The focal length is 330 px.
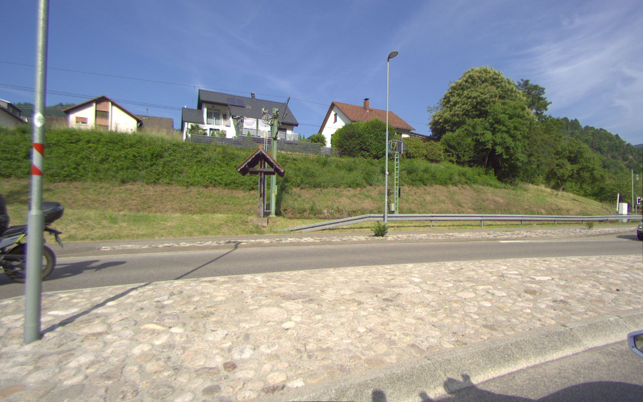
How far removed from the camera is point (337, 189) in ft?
102

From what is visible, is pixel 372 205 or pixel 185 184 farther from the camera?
pixel 372 205

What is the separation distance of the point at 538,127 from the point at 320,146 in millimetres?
32587

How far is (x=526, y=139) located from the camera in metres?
47.3

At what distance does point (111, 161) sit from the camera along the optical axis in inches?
980

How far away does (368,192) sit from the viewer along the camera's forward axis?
104 ft

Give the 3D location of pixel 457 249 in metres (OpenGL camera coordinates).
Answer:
(3.97, -1.31, -9.76)

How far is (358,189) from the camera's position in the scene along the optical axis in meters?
31.8

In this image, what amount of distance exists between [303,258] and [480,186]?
35.9 meters

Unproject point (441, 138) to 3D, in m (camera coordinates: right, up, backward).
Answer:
(15.68, 8.36, -44.14)

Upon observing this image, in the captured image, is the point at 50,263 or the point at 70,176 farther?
the point at 70,176

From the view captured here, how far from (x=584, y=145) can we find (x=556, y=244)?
169 feet

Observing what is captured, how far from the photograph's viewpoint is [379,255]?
27.8 feet

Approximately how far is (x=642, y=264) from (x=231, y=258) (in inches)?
356

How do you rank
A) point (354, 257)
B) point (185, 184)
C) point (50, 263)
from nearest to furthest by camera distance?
point (50, 263) < point (354, 257) < point (185, 184)

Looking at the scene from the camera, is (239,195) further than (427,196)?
No

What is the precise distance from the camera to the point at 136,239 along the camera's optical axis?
9.65 meters

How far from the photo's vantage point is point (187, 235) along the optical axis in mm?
10991

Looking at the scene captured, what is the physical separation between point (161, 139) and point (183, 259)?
2570cm

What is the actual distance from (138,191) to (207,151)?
24.0 feet

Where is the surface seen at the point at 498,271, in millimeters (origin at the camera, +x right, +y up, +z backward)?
(3142, -1173, -5946)

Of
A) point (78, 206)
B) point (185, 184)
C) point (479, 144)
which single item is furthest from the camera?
point (479, 144)

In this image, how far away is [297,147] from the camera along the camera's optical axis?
3633 centimetres
